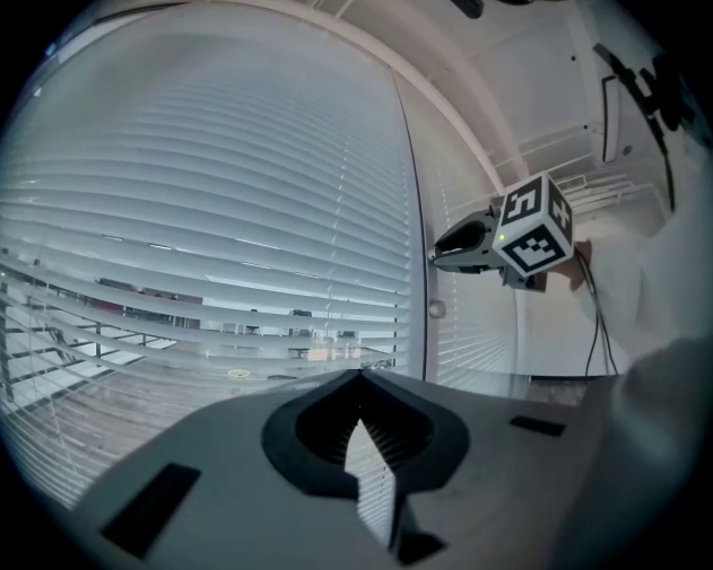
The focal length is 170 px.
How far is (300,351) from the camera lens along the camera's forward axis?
7.11 inches

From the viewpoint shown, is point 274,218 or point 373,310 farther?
point 373,310

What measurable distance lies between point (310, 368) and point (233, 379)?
0.08 metres

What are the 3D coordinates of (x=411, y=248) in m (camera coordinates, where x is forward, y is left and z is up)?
(0.312, -0.105, 0.069)

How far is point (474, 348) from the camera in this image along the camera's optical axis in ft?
1.50

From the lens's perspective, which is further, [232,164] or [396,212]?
[396,212]

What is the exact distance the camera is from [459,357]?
397 millimetres

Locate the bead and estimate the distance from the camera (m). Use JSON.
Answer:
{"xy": [436, 309], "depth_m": 0.289}

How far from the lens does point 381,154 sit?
0.32 meters

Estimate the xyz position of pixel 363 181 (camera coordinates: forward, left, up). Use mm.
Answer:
(273, -12, 184)

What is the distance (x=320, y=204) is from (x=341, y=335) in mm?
180

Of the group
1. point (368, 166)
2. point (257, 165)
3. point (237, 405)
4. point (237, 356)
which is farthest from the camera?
point (368, 166)

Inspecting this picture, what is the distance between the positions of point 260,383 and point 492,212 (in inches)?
14.29

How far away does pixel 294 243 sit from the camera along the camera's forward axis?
0.19 meters

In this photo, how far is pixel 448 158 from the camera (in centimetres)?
59.5

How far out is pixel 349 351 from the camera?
8.48 inches

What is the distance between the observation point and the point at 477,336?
47.7 cm

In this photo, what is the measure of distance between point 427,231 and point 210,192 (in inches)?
14.18
